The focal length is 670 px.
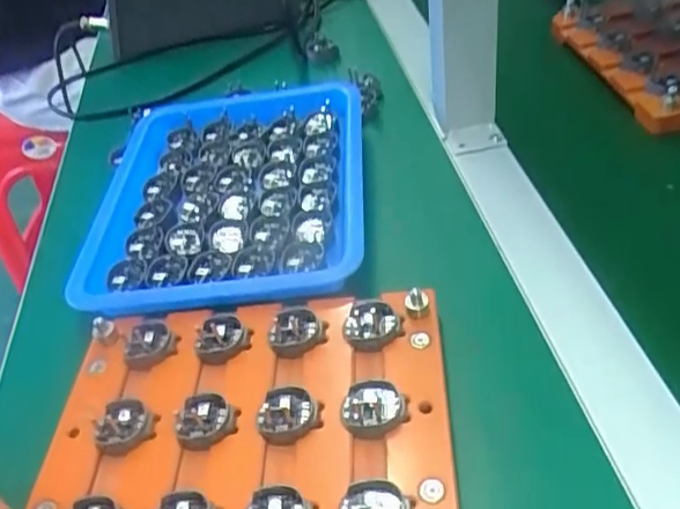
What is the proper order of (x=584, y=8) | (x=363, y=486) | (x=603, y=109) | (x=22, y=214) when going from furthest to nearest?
1. (x=22, y=214)
2. (x=603, y=109)
3. (x=584, y=8)
4. (x=363, y=486)

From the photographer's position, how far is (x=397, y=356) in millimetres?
328

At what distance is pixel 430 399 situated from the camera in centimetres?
30.5

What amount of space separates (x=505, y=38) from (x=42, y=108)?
87.2 cm

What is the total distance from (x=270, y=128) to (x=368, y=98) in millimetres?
88

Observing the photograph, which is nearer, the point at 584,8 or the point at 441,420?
the point at 441,420

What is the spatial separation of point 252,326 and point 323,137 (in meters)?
0.186

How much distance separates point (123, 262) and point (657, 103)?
1.256 feet

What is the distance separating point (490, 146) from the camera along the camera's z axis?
470mm

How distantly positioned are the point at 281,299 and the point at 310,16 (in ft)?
1.404

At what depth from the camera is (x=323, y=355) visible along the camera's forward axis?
1.099 ft

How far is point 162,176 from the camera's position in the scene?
1.600ft

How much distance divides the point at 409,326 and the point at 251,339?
0.272ft

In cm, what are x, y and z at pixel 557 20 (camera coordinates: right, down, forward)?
(19.2, -20.6, 58.7)

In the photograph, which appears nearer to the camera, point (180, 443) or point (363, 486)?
point (363, 486)

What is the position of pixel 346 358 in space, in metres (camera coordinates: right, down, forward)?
(0.003, 0.051, 0.331)

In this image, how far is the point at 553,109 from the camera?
2.017 feet

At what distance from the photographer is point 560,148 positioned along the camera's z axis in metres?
0.696

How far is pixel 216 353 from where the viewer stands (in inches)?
13.54

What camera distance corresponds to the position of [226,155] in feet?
1.657

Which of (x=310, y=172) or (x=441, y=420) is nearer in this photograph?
(x=441, y=420)

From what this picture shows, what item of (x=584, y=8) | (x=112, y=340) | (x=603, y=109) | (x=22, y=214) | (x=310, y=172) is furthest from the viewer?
(x=22, y=214)

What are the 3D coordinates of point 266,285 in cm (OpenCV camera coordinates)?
(-4.0, 1.7, 36.4)
